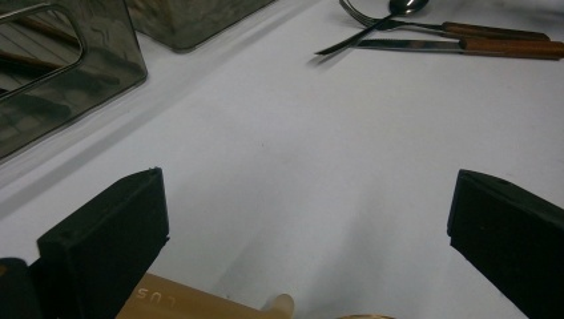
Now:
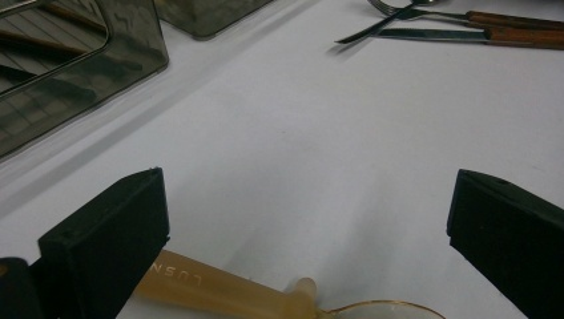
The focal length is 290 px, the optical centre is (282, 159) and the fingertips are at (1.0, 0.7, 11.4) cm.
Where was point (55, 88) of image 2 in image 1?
[27, 104]
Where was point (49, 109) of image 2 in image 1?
[21, 126]
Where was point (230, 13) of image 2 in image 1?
[211, 26]
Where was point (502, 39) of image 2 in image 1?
[476, 49]
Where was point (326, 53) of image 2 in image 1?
[306, 65]
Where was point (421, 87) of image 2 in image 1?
[400, 96]
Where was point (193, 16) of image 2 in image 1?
[172, 29]
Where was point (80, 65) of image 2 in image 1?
[54, 80]
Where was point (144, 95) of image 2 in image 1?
[121, 109]
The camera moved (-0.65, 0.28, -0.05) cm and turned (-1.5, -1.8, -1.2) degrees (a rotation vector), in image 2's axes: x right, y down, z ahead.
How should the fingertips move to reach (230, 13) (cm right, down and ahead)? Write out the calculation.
Match in image 1: (211, 26)
Lens distortion: small
Without the rotation = (211, 26) rotated by (1.5, 1.8, 1.2) degrees = (223, 16)
Shift in x = 223 - 230 = -7 px, too small to triangulate
Estimated depth: about 22.8 cm
Right of the camera = (x - centre x) * depth / focal length = (230 - 282) * 22.8 / 290 = -4.1 cm
Down from the camera = (y - centre y) * depth / focal length = (13 - 159) * 22.8 / 290 = -11.5 cm
From the fingertips = (right, down, depth) - fingertips = (-4.1, -11.5, 22.8) - (1.0, 0.7, 11.4) = (-5.1, -12.2, 11.4) cm
Between the fingers? no
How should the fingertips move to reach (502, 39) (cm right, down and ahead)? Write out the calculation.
Match in image 1: (476, 49)
Lens distortion: small
Without the rotation = (476, 49) rotated by (1.5, 1.8, 1.2) degrees = (494, 42)
Shift in x = 494 - 502 = -8 px, too small to triangulate
Estimated depth: about 24.5 cm
Right of the camera: about 18.8 cm
Down from the camera: about -10.3 cm
From the fingertips = (right, down, depth) - fingertips = (18.8, -10.3, 24.5) - (1.0, 0.7, 11.4) = (17.8, -11.0, 13.1) cm
Between the fingers? no
